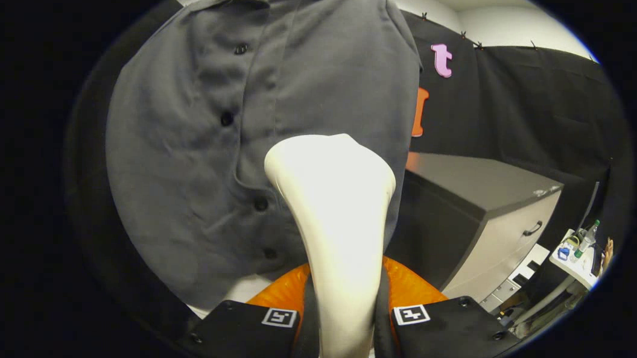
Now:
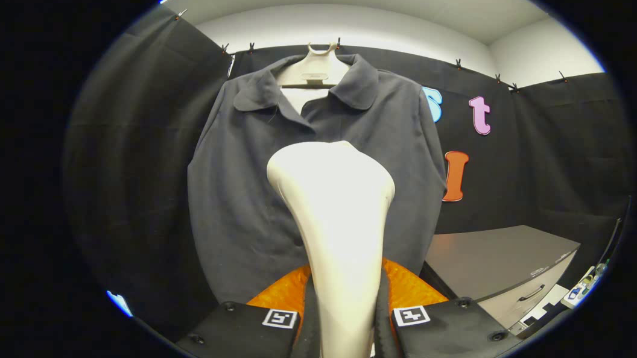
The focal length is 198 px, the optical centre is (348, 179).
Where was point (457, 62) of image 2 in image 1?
[423, 14]
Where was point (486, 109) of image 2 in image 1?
[448, 56]
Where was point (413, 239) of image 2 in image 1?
[391, 121]
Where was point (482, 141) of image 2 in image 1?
[443, 82]
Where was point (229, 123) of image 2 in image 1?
[178, 24]
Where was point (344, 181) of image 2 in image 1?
moved
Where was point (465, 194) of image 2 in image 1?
[425, 131]
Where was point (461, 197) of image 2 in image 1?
[421, 133]
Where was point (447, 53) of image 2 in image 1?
[414, 8]
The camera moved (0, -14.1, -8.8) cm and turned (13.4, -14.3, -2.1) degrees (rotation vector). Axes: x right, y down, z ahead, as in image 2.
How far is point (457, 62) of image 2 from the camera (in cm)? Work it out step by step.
Same point in image 1: (423, 14)
Lens distortion: too large to triangulate
Depth ~ 98.7 cm
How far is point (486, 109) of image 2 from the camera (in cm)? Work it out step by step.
Same point in image 1: (448, 56)
Lens distortion: too large to triangulate
Depth ~ 100.3 cm
